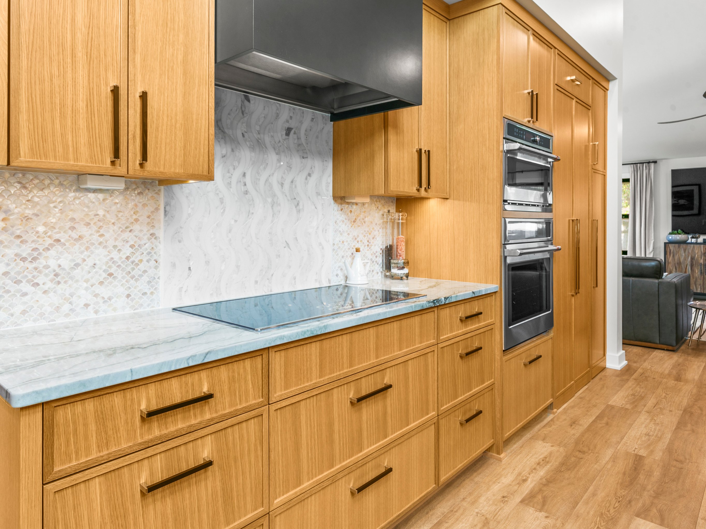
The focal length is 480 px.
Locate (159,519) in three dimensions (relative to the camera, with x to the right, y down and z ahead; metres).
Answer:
(-0.46, 0.61, 1.11)

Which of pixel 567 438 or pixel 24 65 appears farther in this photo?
pixel 567 438

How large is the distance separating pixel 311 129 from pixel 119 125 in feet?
3.82

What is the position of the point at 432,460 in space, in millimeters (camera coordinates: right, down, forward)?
(340, 844, 2057)

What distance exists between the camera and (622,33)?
4.24 meters

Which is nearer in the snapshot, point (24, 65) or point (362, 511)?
point (24, 65)

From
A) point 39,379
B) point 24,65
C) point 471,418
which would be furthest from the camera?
point 471,418

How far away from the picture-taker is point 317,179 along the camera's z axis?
235 cm

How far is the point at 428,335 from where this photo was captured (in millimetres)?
2002

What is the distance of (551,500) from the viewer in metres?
2.20

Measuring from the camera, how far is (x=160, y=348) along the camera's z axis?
1184mm

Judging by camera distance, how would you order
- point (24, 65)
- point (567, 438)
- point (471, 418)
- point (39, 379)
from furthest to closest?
point (567, 438) > point (471, 418) > point (24, 65) > point (39, 379)

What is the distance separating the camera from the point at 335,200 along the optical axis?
245 cm

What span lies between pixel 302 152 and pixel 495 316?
129 cm

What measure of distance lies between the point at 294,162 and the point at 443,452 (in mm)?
1480

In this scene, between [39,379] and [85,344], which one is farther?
[85,344]

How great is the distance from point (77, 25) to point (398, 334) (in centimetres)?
141

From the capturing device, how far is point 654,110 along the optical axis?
660 cm

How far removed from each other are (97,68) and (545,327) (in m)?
2.68

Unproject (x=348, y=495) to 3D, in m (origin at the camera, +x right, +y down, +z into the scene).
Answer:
(-0.02, 0.80, 1.65)

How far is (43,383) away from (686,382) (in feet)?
14.5

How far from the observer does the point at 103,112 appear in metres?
1.24

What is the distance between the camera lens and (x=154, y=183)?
1.70 m
